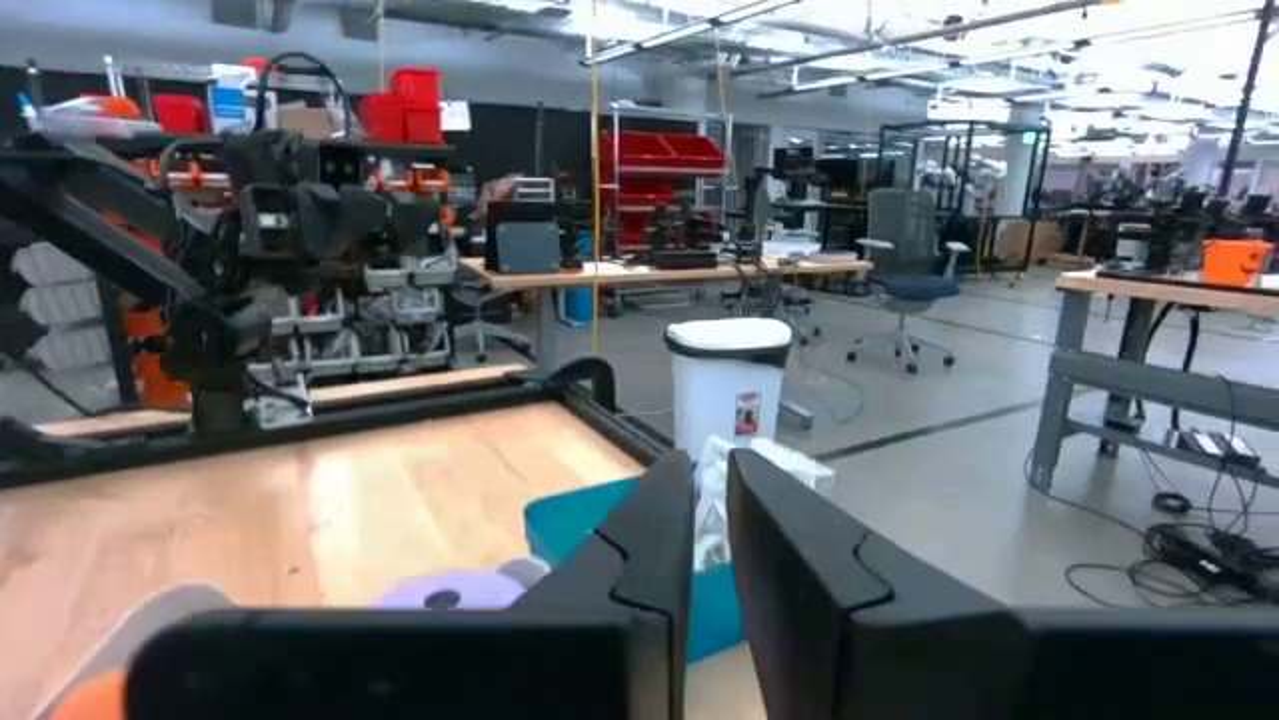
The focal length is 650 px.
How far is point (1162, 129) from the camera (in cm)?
525.7
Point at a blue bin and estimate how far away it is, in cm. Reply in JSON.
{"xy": [562, 517], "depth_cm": 44.5}
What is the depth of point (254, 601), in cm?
43.3
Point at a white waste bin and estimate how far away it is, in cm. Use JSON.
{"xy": [730, 351], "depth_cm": 220.4}
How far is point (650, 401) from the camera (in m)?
3.376
